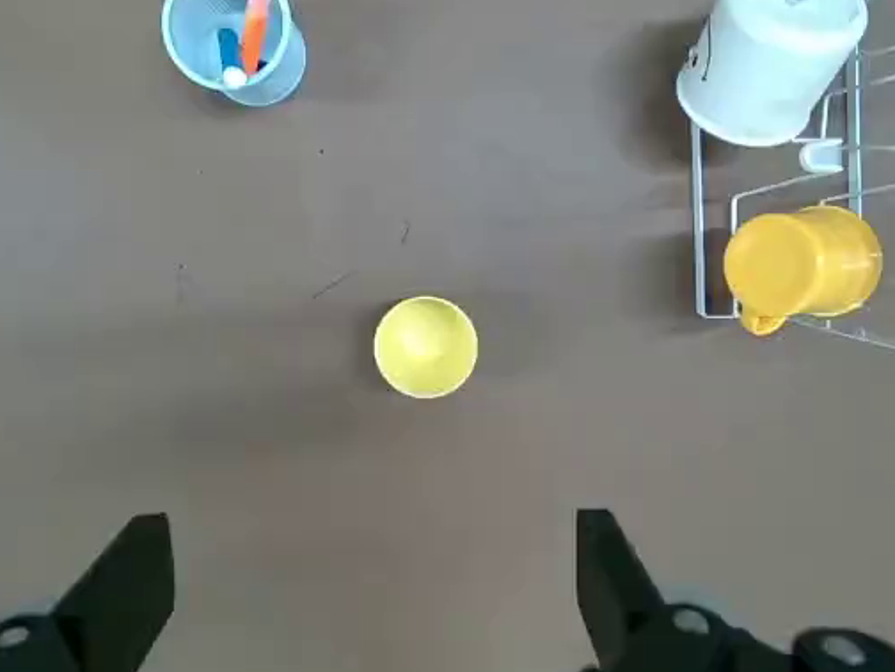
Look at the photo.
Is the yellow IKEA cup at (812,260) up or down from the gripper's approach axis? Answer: The gripper should go up.
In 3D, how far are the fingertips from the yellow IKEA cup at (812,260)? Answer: 0.366 m in a straight line.
